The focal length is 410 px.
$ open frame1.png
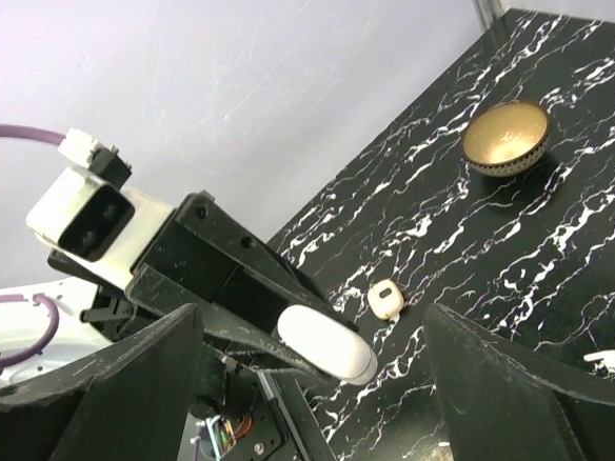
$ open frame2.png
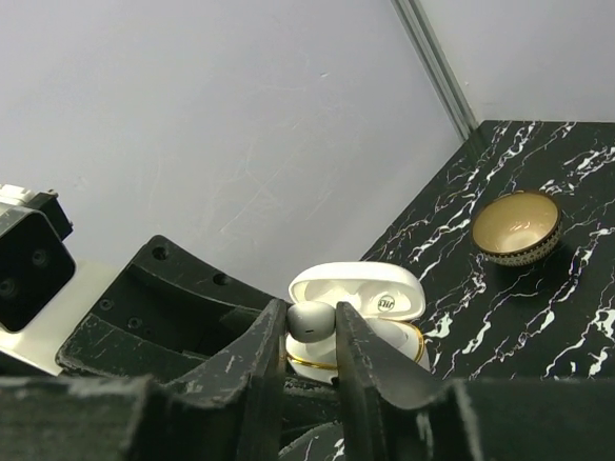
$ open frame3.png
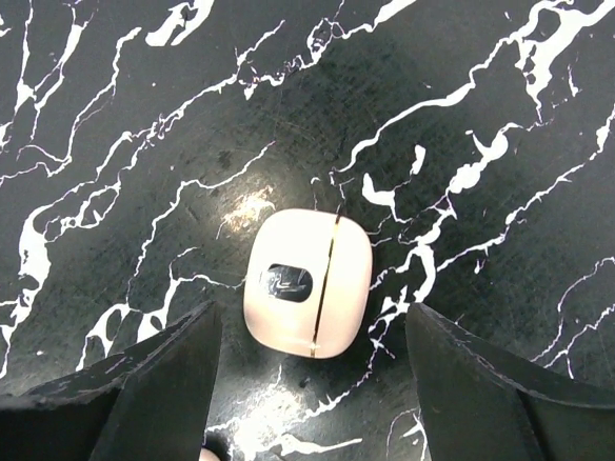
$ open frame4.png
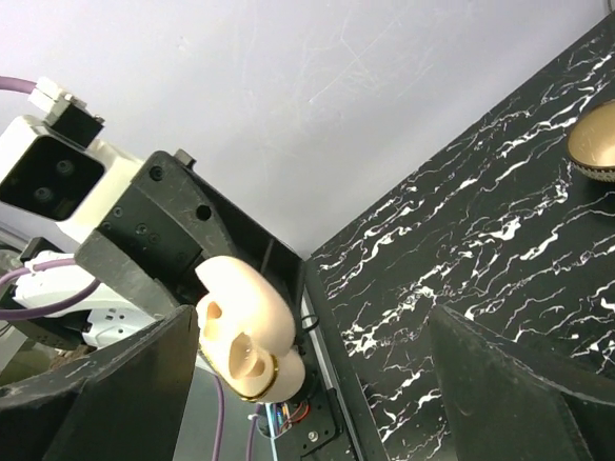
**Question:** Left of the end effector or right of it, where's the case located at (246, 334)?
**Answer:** The answer is left.

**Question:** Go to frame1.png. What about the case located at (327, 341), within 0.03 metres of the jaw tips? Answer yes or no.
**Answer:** No.

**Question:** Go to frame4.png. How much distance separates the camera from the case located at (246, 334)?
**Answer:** It's 0.147 metres away.

